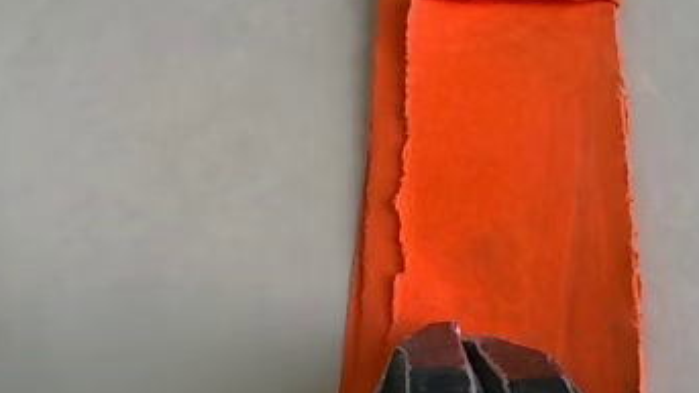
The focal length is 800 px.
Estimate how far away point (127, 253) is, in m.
0.125
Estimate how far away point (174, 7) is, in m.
0.144
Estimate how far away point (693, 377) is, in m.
0.108
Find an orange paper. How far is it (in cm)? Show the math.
Location: (496, 212)
Opposite edges: (374, 108), (627, 118)
Apparent size = √((627 - 374)² + (118 - 108)²) = 253 px
Actual size ≈ 4.0 cm
Depth = focal length × actual size / apparent size = 800 × 4.0 / 253 = 12.6 cm
